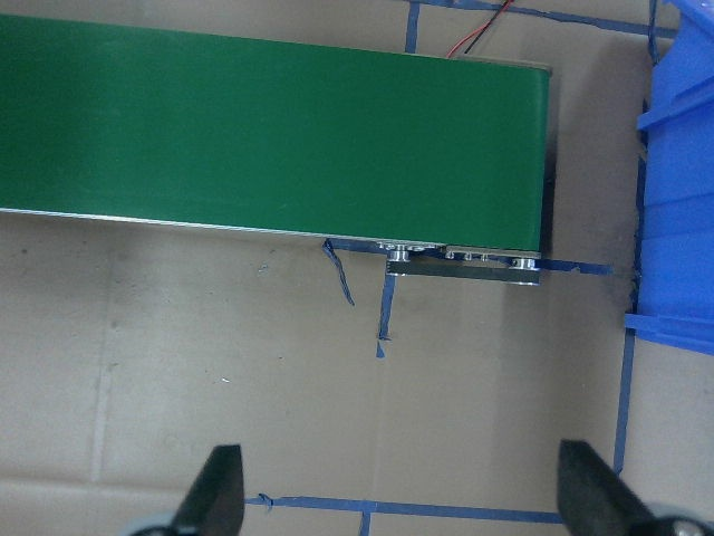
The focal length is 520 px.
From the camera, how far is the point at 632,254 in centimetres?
50.0

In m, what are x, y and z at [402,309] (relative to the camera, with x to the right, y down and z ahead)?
(0.040, 0.039, 0.484)

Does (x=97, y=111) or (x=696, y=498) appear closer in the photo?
(x=97, y=111)

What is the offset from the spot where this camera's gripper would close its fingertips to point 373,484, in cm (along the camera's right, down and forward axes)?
(0.1, 14.2, 32.0)

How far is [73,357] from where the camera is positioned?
0.464m

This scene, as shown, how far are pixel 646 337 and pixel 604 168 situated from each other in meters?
0.165

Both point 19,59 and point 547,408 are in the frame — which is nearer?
point 19,59

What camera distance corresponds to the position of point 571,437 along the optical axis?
49.3 cm

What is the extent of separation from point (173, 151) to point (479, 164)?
0.794 feet

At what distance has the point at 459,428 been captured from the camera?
486mm

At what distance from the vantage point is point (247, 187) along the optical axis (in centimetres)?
40.6

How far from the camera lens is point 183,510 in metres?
0.113

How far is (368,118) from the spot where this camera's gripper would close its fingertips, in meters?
0.310

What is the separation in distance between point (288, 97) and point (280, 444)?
0.304 meters

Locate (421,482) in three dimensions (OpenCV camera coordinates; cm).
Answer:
(5.8, 20.0, 48.3)

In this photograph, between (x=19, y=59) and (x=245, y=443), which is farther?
(x=245, y=443)

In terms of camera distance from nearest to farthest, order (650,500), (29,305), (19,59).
(19,59) → (29,305) → (650,500)

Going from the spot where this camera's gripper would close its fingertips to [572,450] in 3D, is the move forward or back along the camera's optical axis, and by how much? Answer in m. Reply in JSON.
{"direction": "back", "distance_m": 0.024}

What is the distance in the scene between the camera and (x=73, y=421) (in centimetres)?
46.3

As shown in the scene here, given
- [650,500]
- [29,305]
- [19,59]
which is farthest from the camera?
[650,500]

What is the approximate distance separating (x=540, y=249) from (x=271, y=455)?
316 millimetres

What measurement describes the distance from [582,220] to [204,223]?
13.69 inches

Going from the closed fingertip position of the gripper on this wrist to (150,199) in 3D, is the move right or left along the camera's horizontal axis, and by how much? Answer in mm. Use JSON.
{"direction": "left", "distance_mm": 173}

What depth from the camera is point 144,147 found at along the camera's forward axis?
40.2 centimetres

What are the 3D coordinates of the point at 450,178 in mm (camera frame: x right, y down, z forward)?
(73, -72, 418)

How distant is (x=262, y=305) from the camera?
476 millimetres
